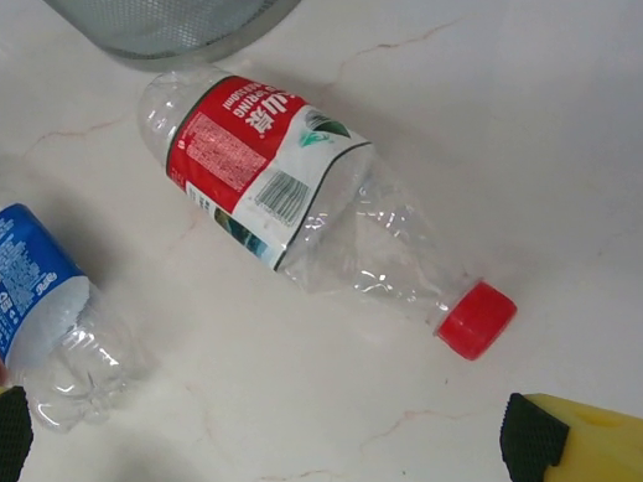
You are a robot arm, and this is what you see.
(1) Suppose a haze effect is added that grows stronger toward the bottom of the picture; which of the red cap near (482, 314) or the red-and-white label near (252, 154) looks hazier?
Solution: The red cap
(2) If a scanner bar swept this photo starting at its right side, which would it pass over sooner, the blue-labelled bottle near (65, 346) or the red-and-white label near (252, 154)?
Solution: The red-and-white label
(3) If the photo were rotated 180 degrees, which side of the red-and-white label near (252, 154) would the blue-labelled bottle near (65, 346) be on, right or left?
Solution: Right
(4) If you covered the left half of this photo with your hand, would most of the red cap near (482, 314) still be visible?
Solution: Yes
